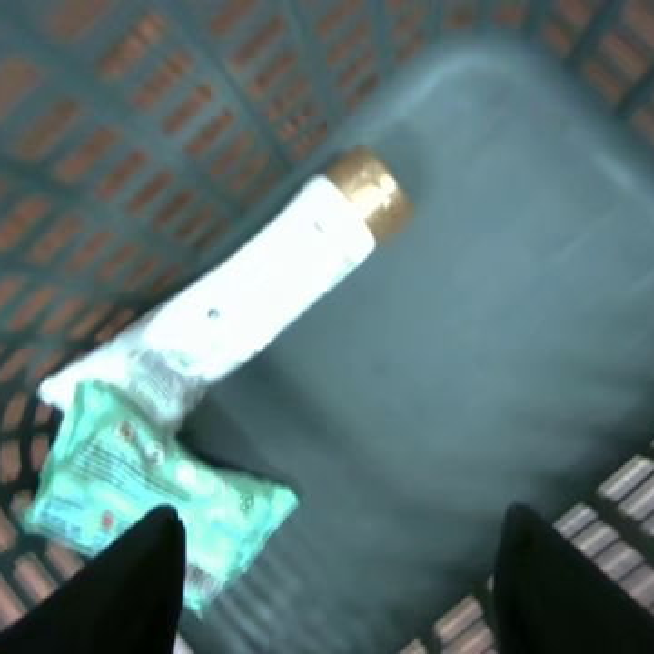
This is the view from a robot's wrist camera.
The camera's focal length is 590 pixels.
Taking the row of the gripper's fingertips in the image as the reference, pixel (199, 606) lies below it.
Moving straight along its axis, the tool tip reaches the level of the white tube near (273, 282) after 199 mm.
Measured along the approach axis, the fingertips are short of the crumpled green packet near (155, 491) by 160 mm.
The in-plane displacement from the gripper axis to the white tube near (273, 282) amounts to 27 mm to the left and 34 mm down.
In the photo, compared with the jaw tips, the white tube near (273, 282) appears higher.
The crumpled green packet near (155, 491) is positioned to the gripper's left.
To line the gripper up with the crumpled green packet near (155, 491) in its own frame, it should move 88 mm to the left and 132 mm down.
